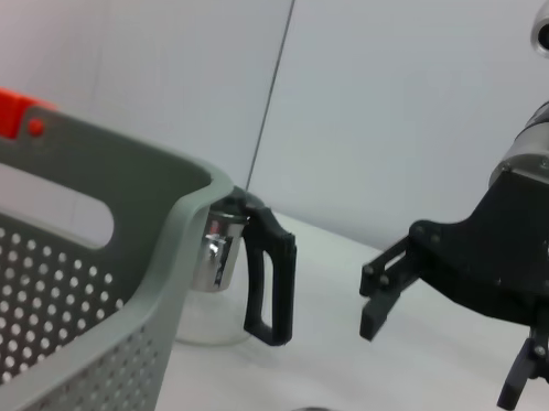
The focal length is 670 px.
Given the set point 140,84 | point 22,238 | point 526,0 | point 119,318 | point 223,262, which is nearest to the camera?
point 119,318

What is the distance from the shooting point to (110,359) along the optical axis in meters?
0.24

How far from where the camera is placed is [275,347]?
58.2 centimetres

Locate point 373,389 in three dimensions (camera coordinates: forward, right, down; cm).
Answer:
(55.7, 8.2, 15.3)

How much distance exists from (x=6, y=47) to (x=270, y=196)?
1.783ft

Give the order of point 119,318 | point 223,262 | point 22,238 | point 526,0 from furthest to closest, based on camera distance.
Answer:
point 526,0
point 223,262
point 22,238
point 119,318

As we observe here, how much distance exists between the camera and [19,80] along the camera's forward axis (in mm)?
508

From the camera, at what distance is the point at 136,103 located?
2.160 ft

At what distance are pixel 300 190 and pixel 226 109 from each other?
0.604 ft

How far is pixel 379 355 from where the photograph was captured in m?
0.62

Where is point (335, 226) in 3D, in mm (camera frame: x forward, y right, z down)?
(963, 88, 30)

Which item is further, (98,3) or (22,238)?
(98,3)

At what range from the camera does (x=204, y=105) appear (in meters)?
0.79

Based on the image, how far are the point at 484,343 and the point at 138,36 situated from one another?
467 millimetres

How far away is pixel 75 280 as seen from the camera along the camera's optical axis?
1.178ft

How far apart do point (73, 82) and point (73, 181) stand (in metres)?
0.24

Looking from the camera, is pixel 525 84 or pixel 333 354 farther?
pixel 525 84

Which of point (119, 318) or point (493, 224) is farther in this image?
point (493, 224)

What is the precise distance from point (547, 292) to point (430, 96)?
1.818 ft

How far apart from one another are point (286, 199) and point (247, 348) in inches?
17.10

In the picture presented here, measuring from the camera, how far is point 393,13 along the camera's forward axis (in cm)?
87.1

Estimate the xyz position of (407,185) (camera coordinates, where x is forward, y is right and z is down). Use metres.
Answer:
(0.916, 0.181, -0.027)

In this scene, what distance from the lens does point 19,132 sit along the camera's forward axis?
356 millimetres
